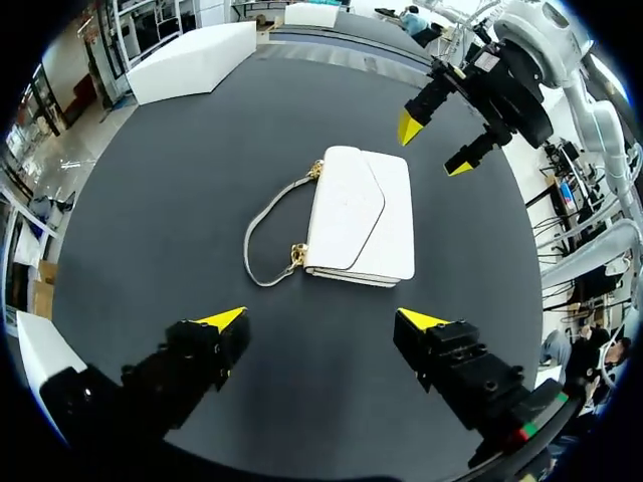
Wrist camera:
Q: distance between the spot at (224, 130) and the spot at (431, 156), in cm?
47.4 cm
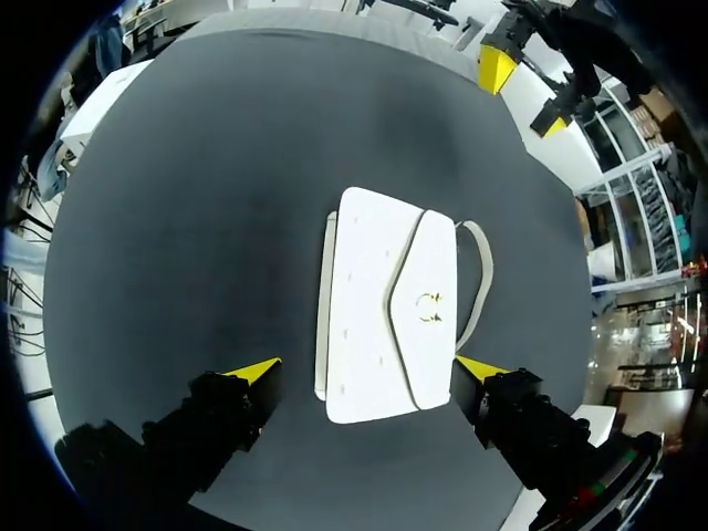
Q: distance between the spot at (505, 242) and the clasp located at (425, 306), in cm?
23.4 cm
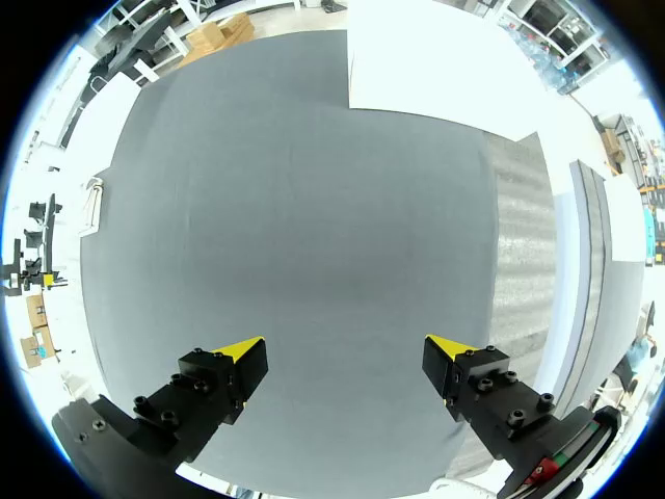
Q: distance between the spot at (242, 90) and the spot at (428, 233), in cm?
45.9 cm
